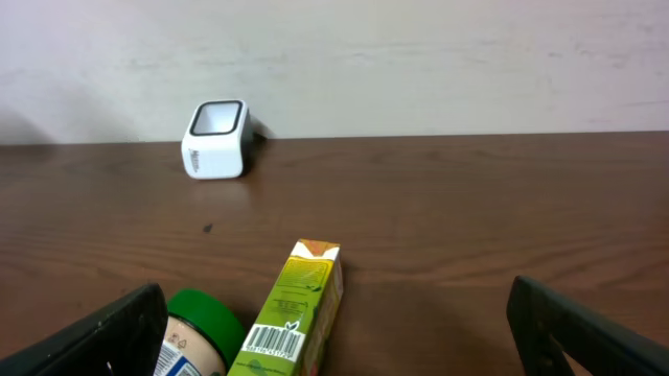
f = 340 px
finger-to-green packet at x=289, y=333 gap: 129 millimetres.
